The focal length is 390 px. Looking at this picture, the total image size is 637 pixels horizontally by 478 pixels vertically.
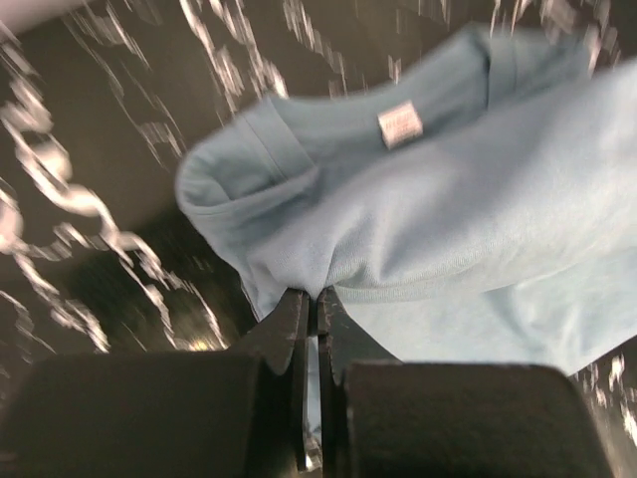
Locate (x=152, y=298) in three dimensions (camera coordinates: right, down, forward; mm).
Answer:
(-103, 34, 239)

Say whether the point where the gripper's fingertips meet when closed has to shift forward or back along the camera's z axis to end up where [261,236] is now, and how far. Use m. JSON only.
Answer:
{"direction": "forward", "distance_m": 0.077}

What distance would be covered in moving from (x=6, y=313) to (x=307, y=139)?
0.205 metres

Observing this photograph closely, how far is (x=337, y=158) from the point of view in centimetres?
24.6

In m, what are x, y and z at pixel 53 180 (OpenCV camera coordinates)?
(-0.157, -0.037, 0.227)

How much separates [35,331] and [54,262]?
0.138ft

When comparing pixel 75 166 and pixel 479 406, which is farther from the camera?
pixel 75 166

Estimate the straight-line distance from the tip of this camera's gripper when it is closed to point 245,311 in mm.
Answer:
113

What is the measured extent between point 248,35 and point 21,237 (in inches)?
7.22

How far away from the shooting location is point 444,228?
0.152m

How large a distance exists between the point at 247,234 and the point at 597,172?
17.3 centimetres

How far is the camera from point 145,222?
237mm

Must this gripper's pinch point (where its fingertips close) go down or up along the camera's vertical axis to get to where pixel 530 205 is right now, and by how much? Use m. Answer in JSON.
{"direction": "up", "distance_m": 0.034}

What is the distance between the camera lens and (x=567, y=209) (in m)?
0.158

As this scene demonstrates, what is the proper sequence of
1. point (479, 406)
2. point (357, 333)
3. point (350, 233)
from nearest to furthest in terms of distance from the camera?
point (479, 406) < point (357, 333) < point (350, 233)

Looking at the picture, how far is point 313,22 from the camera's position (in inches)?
9.94

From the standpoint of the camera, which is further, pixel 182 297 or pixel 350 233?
pixel 182 297

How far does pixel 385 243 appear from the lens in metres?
0.146

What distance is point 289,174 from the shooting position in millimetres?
236

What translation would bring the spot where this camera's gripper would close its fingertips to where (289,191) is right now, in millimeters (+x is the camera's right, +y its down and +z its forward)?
(-16, -49, 76)

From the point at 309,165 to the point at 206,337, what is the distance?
12.5 cm

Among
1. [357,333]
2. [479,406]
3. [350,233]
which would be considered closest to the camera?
[479,406]

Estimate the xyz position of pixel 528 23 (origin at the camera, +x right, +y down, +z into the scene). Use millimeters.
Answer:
(153, -161, 282)

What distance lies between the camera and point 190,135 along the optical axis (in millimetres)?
240

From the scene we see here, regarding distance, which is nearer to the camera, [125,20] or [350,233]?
[350,233]

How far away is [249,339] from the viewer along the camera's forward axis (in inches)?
3.59

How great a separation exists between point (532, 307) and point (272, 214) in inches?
7.04
